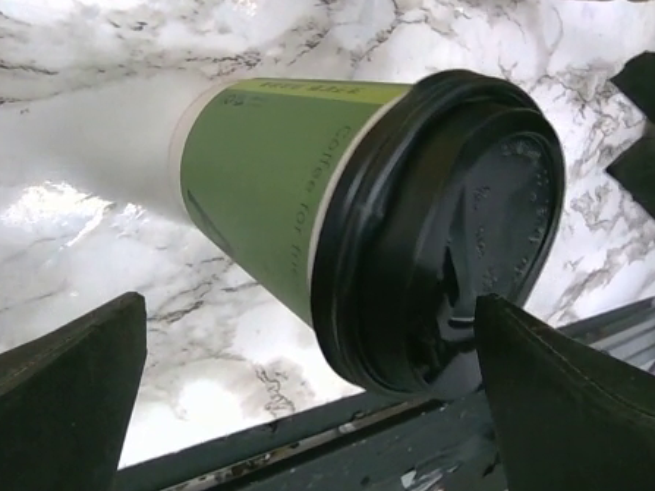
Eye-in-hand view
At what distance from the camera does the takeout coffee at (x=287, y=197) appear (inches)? Looks like 5.7in.
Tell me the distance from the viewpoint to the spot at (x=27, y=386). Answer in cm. I'd say 9.2cm.
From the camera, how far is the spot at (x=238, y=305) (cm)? Close to 25.4cm.
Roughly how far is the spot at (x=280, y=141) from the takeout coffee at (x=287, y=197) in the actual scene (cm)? The distance is about 1.9cm.
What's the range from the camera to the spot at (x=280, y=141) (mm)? Around 154mm.
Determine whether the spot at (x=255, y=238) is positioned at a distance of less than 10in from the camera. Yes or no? Yes.
